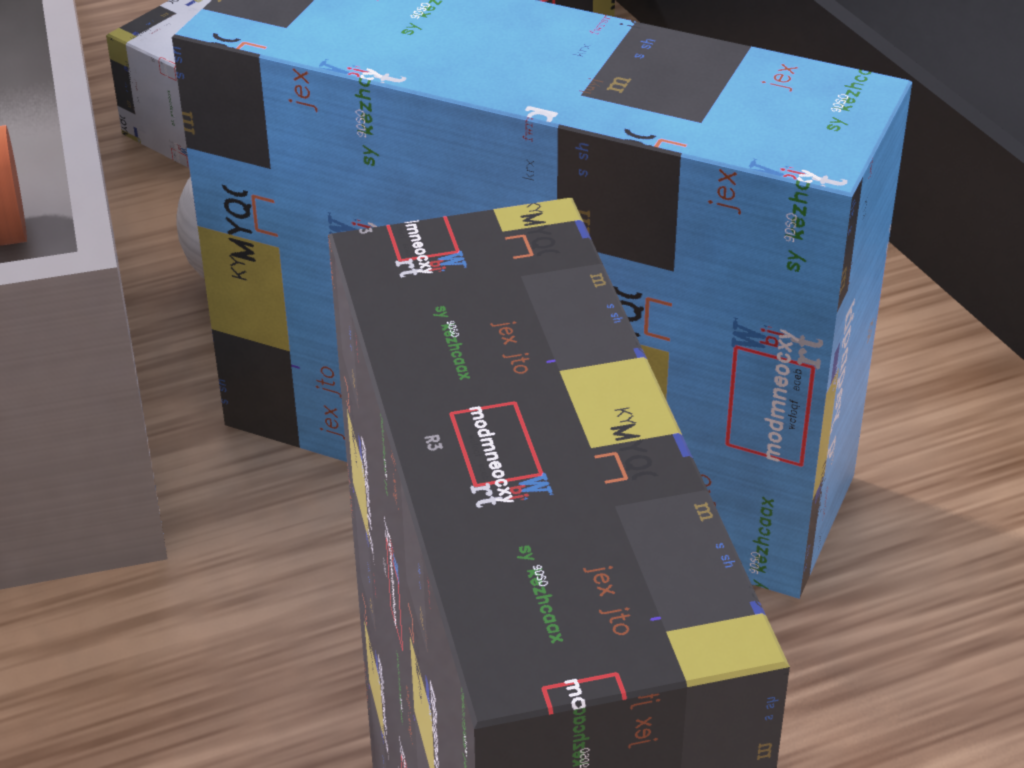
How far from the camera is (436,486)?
0.376 metres

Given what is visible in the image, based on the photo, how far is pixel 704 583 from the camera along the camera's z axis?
0.357 m

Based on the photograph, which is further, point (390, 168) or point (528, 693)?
point (390, 168)

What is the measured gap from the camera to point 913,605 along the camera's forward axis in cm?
62.5

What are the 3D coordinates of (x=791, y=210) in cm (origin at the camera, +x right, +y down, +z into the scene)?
(7.6, -4.7, 53.5)

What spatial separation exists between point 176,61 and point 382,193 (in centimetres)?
7.4

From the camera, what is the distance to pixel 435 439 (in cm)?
38.6

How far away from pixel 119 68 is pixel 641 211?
32.7cm

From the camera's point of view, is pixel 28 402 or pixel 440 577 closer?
pixel 440 577

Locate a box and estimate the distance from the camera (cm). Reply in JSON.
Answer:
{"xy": [658, 173], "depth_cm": 54.6}

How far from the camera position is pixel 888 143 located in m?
0.557

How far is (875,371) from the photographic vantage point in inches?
28.02

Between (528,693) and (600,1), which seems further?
(600,1)

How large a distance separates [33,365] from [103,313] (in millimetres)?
27

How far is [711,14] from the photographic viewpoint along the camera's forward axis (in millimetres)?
838

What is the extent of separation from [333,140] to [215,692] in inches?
6.74

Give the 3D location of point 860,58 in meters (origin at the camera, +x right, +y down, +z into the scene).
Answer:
(0.133, -0.124, 0.748)

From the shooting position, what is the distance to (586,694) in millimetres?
337
